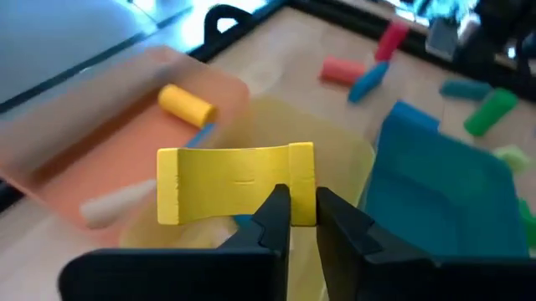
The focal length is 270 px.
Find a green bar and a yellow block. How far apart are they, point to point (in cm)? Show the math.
Green bar: pixel (501, 101), depth ≈ 34.5 cm
Yellow block: pixel (214, 182), depth ≈ 10.7 cm
Difference in the image plane ≈ 32.9 cm
Depth difference = 34.5 - 10.7 = 23.8 cm
Straight-line distance = √(difference in the image plane² + depth difference²) = √(32.9² + 23.8²) = 40.6 cm
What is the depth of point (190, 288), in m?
0.037
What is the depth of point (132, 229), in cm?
17.4
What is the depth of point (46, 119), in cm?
22.1
